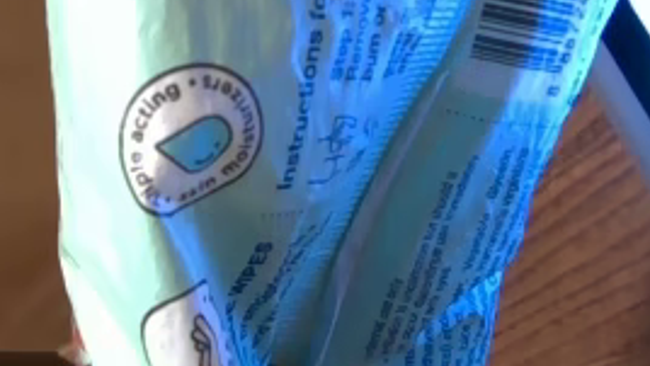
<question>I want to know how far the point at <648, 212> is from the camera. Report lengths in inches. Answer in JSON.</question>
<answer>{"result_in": 8.9}</answer>
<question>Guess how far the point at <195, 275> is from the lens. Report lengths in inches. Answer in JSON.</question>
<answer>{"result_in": 2.8}</answer>
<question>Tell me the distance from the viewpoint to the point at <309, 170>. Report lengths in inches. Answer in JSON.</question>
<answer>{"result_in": 3.0}</answer>
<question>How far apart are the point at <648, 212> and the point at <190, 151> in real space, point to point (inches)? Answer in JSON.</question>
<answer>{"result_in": 7.3}</answer>
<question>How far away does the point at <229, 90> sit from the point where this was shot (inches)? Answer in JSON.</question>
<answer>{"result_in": 2.6}</answer>
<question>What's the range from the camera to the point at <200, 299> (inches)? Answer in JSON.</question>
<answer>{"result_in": 2.8}</answer>
